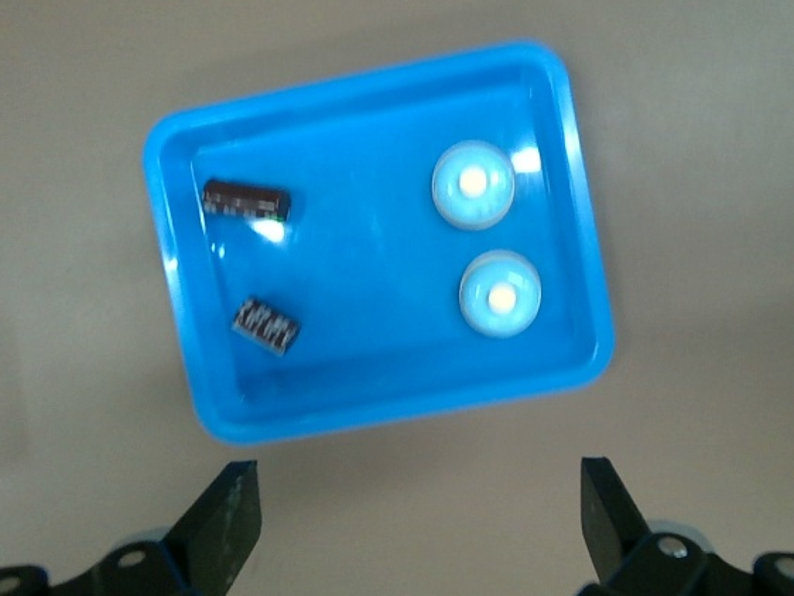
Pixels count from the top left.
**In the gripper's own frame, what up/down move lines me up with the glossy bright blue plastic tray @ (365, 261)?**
up 34 millimetres

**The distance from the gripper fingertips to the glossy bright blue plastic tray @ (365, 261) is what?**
298 millimetres

